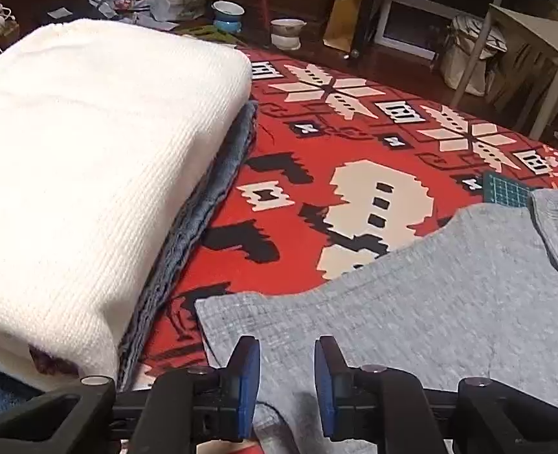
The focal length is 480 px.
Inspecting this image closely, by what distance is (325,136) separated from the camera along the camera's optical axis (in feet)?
1.14

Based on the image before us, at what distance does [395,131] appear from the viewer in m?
0.37

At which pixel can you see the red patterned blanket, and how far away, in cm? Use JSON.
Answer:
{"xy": [355, 174], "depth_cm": 31.8}

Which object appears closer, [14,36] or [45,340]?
[45,340]

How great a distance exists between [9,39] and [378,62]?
127.1cm

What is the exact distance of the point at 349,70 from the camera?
63.67 inches

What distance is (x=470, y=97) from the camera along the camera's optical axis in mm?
1620

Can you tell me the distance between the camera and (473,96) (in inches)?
63.99

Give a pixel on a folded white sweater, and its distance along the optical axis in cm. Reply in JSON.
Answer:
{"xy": [51, 187], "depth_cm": 16.2}

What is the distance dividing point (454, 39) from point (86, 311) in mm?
1768

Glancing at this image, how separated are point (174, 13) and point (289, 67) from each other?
153.6 cm

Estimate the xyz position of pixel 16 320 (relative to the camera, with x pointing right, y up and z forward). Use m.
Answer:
(-0.079, -0.028, 0.128)

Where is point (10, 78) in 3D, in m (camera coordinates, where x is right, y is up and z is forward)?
(-0.136, 0.076, 0.208)

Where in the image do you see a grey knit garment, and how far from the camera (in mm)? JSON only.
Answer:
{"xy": [485, 336], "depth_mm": 225}

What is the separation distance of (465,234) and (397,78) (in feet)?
4.89

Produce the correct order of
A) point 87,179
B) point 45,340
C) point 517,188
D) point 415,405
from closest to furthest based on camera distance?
point 415,405 → point 45,340 → point 87,179 → point 517,188

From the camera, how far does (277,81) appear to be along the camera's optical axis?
1.313 feet

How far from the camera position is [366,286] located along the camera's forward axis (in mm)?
243

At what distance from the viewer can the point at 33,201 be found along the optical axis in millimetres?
156

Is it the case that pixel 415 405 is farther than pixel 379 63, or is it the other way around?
pixel 379 63
